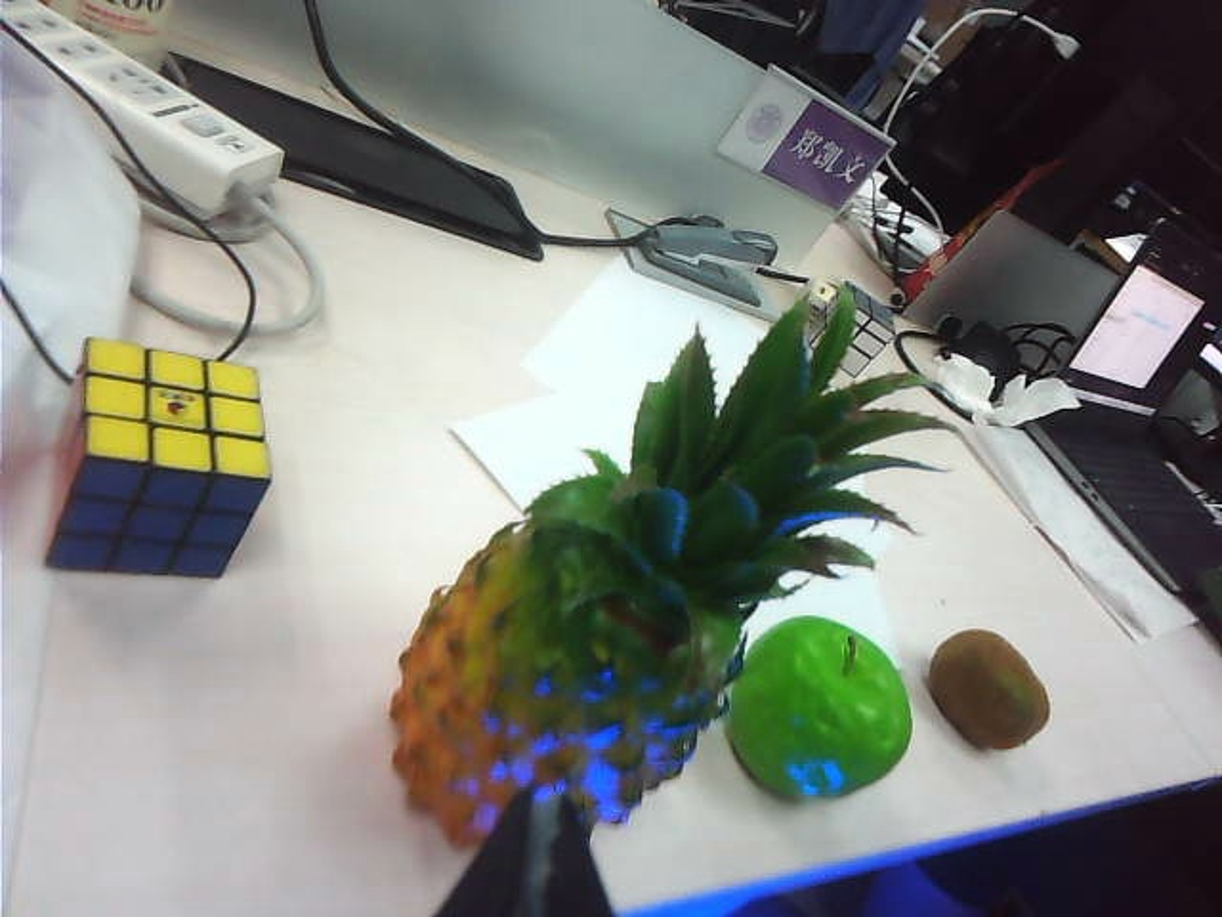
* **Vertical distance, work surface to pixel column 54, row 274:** 2.4 cm
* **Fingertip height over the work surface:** 20.6 cm
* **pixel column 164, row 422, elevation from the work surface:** 5.9 cm
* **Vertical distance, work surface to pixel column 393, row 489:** 0.0 cm
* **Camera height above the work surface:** 28.8 cm
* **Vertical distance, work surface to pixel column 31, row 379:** 1.6 cm
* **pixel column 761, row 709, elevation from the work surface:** 3.8 cm
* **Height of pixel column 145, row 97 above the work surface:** 4.2 cm
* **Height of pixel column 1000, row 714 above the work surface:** 3.3 cm
